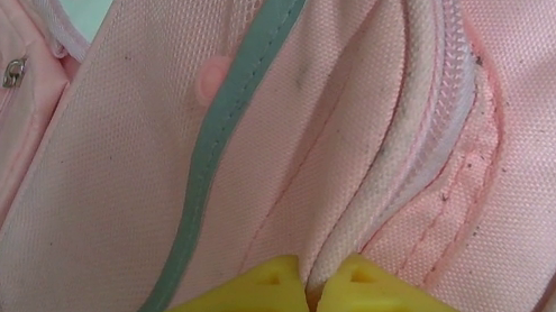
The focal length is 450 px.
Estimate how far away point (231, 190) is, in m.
0.113
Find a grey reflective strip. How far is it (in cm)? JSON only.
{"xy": [279, 14], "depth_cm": 10.6}
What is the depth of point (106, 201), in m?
0.144
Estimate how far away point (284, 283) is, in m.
0.079
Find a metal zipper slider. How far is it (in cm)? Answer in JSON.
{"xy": [14, 71], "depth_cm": 20.4}
